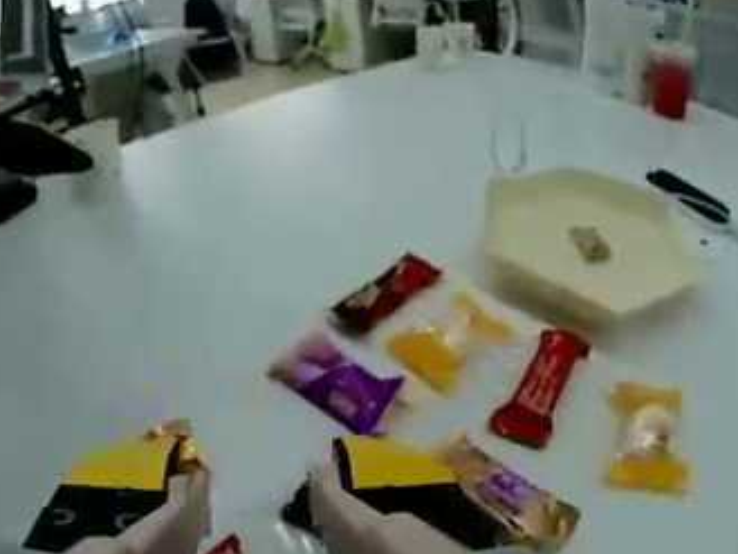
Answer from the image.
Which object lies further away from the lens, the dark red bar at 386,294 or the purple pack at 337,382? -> The dark red bar.
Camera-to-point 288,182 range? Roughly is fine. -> 51 centimeters.
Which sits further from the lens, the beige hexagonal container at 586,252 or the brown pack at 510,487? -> The beige hexagonal container.
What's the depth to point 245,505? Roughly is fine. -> 22 centimeters.
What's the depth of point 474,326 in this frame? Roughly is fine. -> 30 centimeters.
